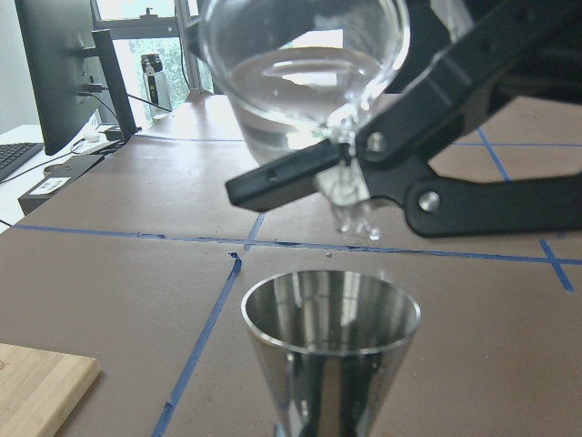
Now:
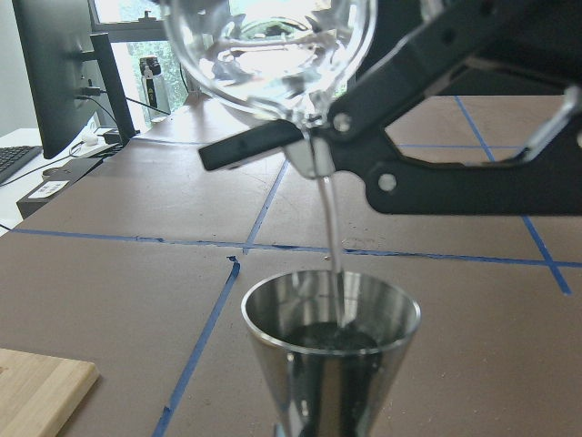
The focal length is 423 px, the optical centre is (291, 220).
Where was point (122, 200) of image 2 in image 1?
[123, 197]
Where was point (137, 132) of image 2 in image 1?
[139, 129]
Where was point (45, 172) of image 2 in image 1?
[46, 169]
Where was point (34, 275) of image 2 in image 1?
[35, 271]
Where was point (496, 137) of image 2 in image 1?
[498, 135]
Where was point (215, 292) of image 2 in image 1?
[216, 289]
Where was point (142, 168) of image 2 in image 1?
[143, 165]
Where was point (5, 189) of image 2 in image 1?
[7, 186]
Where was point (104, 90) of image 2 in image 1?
[105, 87]
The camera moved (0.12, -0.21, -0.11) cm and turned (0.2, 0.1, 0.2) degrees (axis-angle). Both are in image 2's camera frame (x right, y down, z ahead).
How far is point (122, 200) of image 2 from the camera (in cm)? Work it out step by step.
Match in image 1: (123, 197)
Lens distortion: small
With the camera's turn undone = (123, 197) rotated by (-0.2, -0.1, -0.2) degrees = (122, 199)
Parallax in y = 199 − 200 = -1 px, too small to triangulate
Depth by eye ≈ 75.6 cm
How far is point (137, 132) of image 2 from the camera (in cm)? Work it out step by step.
Match in image 1: (139, 129)
Lens distortion: small
With the camera's turn undone = (139, 129) rotated by (-0.2, -0.1, -0.2) degrees = (138, 131)
Parallax in x = 138 − 137 = 1 px, too small to triangulate
Depth by eye ≈ 112.7 cm
